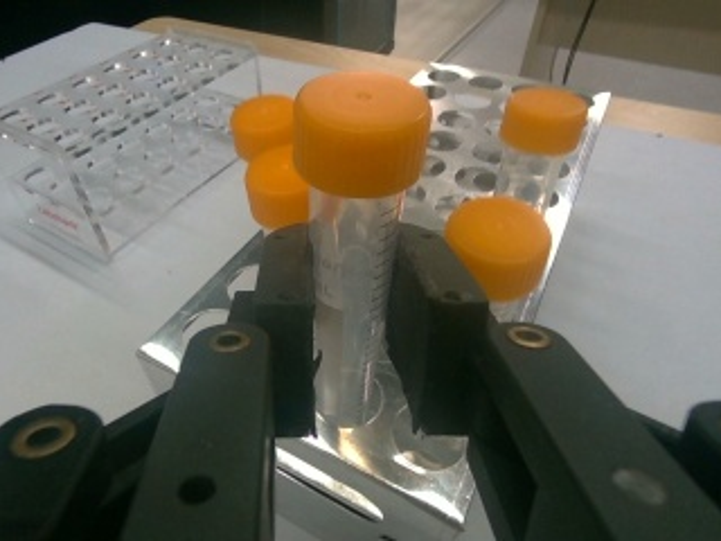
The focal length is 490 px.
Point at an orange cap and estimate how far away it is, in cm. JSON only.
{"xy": [363, 111], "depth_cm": 6.6}
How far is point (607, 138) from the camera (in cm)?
36.4
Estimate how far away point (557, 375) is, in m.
0.07
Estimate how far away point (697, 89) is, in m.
1.73
